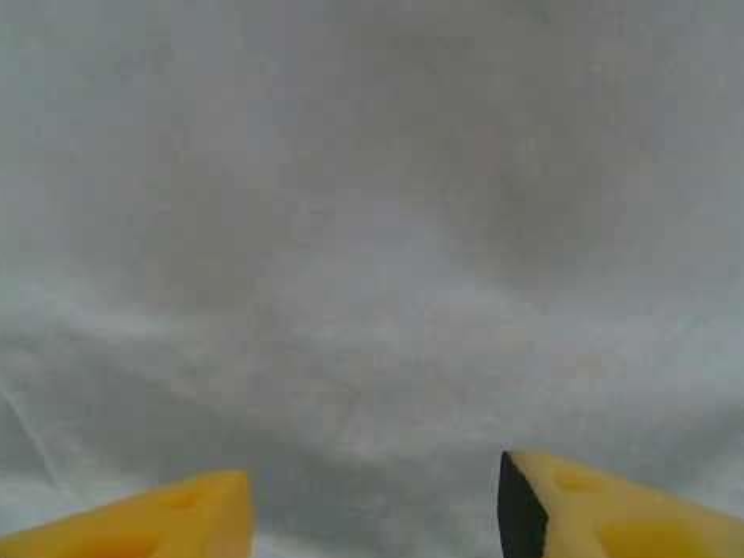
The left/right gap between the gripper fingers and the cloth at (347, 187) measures 0.2in to the left.
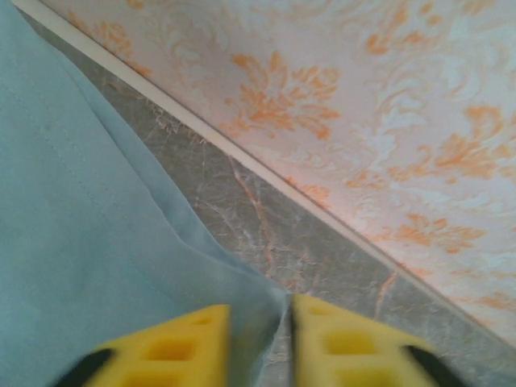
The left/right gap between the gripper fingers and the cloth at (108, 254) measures 2.1in to the left.
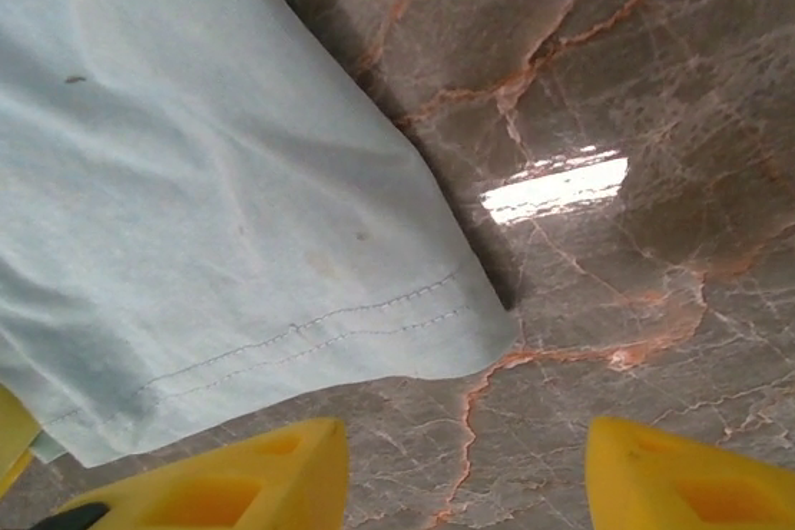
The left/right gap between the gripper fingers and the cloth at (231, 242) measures 2.2in to the left.
